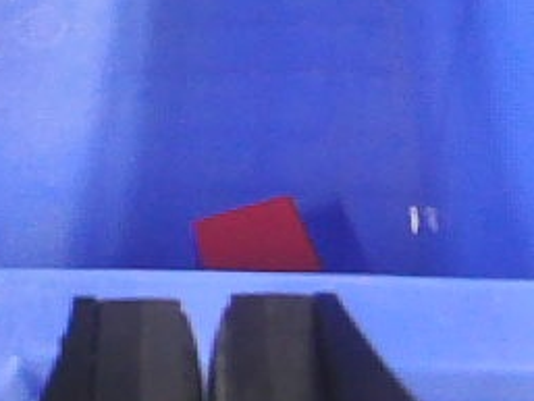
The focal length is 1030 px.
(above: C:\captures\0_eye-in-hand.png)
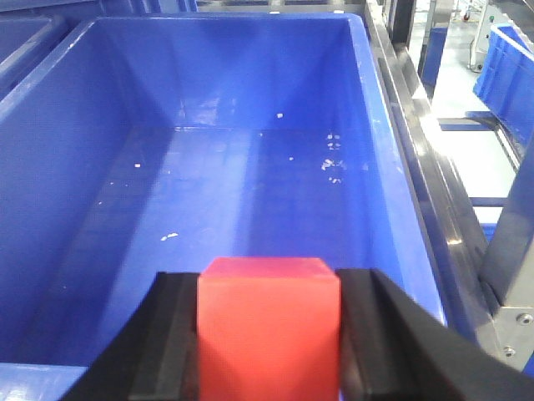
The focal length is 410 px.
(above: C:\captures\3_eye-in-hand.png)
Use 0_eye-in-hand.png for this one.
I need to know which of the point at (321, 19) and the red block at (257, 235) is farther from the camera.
the point at (321, 19)
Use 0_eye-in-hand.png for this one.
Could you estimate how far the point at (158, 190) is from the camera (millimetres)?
about 388 mm
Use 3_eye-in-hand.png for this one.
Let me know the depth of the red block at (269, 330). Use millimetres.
about 94 mm
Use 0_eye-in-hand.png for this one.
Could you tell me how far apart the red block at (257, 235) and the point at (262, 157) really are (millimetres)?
about 61 mm
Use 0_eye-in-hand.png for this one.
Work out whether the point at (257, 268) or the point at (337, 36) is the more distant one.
the point at (337, 36)
